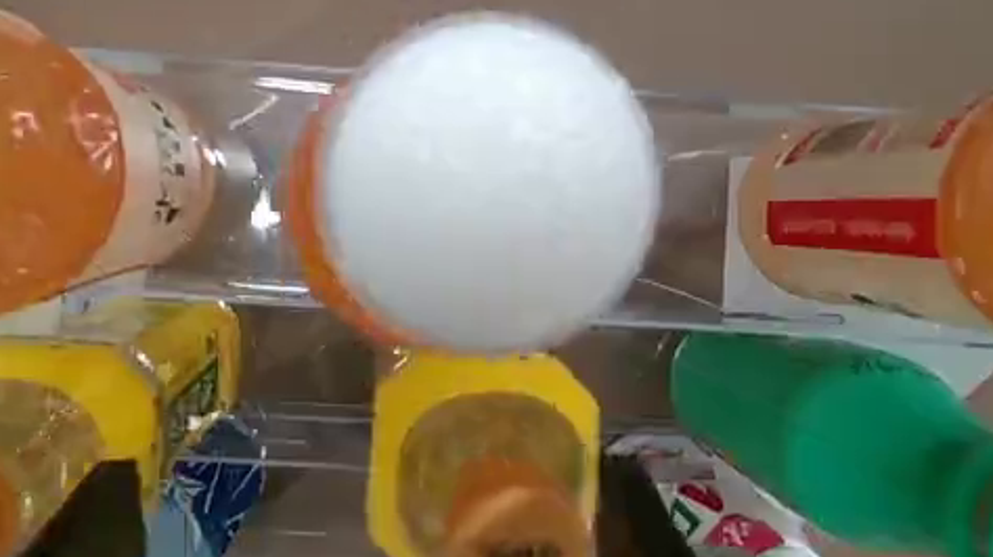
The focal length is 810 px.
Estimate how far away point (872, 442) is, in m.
0.246
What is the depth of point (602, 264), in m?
0.087
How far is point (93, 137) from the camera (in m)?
0.162
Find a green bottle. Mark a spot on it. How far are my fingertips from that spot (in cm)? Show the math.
Where the fingertips would meet: pixel (377, 465), depth: about 15.6 cm
Green bottle: pixel (849, 430), depth: about 25.3 cm
Forward = object depth - fingertip depth = 25.3 - 15.6 = 9.7 cm
Right of the fingertips: about 14.3 cm
Down from the fingertips: about 2.4 cm
Distance = sqrt(forward^2 + right^2 + down^2) = sqrt(9.7^2 + 14.3^2 + 2.4^2) = 17.4 cm
